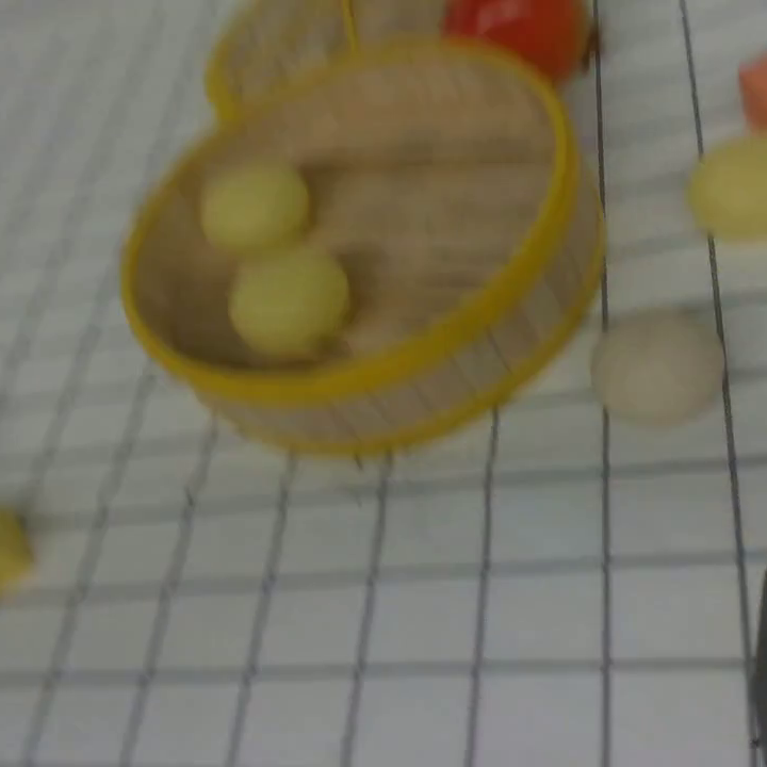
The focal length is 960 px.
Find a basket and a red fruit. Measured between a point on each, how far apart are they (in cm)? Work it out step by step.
Basket: pixel (420, 131), depth ≈ 49.2 cm
Red fruit: pixel (553, 38), depth ≈ 48.3 cm
Offset in the image plane ≈ 8.0 cm
Depth offset = 49.2 - 48.3 = 0.9 cm
Total distance = √(offset in the image plane² + depth offset²) = √(8.0² + 0.9²) = 8.1 cm
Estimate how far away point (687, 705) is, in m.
0.327
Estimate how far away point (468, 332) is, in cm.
38.3
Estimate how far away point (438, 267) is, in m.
0.441
